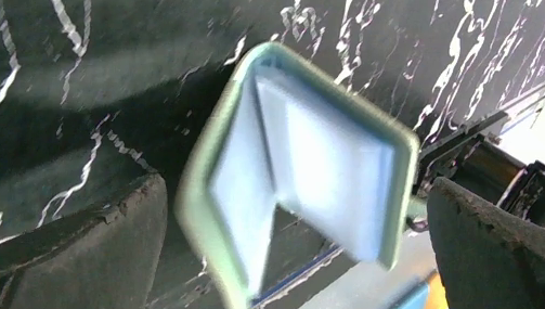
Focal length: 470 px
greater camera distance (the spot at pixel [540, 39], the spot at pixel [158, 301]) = the spot at pixel [540, 39]
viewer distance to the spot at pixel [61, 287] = 3.4 inches
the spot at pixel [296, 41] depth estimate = 8.1 inches
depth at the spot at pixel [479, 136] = 19.4 inches
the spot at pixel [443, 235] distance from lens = 4.9 inches
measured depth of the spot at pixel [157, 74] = 6.5 inches
